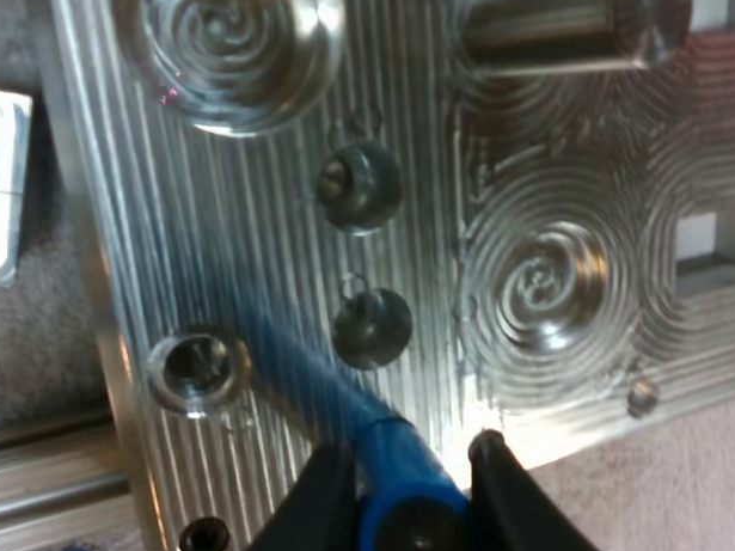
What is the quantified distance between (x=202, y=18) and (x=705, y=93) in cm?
11.8

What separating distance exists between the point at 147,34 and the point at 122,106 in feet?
0.04

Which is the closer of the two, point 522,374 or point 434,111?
point 434,111

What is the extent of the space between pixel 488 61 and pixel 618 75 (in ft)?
0.12

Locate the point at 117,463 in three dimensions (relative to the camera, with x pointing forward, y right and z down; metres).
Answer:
(0.176, -0.060, 0.045)

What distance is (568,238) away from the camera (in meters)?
0.17

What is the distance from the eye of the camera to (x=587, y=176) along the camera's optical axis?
0.545 ft

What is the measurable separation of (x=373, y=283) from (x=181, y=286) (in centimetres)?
3.9

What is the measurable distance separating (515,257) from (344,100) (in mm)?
54

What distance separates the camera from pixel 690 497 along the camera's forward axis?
0.30 meters

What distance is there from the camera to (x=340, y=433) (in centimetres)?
15.7

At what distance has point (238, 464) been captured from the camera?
150mm

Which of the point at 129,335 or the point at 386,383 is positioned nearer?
the point at 129,335

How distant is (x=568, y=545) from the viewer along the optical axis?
0.08 m

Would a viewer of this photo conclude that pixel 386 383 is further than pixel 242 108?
Yes

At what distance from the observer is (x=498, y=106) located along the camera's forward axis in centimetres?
15.3

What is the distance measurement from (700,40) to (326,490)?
140 millimetres

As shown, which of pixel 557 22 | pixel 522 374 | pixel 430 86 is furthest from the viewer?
pixel 522 374

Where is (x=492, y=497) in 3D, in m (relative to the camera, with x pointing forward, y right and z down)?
(0.091, 0.016, 0.028)

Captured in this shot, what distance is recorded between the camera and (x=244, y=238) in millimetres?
139

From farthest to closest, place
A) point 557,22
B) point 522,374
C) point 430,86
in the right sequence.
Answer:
point 522,374
point 430,86
point 557,22

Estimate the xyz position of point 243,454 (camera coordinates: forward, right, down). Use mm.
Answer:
(150, -26, 37)

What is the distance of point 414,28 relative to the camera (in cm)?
14.2
